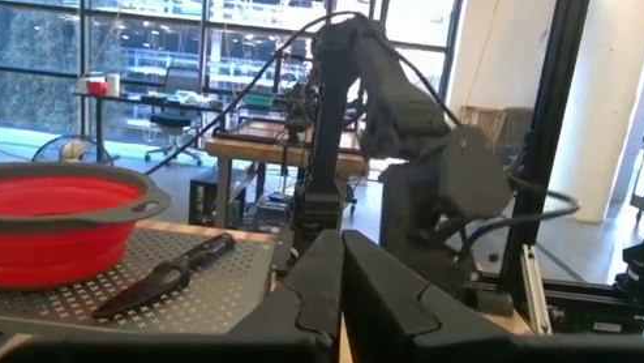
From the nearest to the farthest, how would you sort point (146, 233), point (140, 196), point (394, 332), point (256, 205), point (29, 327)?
point (394, 332)
point (29, 327)
point (140, 196)
point (146, 233)
point (256, 205)

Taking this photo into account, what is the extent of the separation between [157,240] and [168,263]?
8.2cm

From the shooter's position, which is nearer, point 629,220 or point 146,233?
point 146,233

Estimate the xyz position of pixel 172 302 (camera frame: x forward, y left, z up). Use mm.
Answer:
(369, 132, -106)

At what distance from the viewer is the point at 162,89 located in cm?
386.5

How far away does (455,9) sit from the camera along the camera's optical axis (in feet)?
12.373

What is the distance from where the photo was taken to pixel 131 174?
18.11 inches

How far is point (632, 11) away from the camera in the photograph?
3.540 metres

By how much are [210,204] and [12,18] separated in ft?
10.147

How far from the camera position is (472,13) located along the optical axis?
3712 millimetres

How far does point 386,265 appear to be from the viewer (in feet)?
0.274

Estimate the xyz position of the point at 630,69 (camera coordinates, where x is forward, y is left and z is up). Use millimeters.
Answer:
(3598, -2598, 942)

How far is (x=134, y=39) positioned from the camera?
379.0 centimetres

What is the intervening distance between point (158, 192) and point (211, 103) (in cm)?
333.4

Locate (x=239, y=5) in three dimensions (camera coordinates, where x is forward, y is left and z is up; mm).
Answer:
(3726, 744, 1572)

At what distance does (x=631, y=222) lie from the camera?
408.9 centimetres

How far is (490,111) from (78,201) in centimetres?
385.8

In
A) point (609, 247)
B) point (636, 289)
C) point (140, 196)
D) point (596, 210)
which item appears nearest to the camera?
point (140, 196)

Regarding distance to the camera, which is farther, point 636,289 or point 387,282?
point 636,289

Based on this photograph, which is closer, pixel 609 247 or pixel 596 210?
pixel 609 247

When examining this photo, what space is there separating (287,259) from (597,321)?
0.549m

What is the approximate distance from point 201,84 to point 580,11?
3614mm

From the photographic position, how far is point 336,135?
0.664 meters
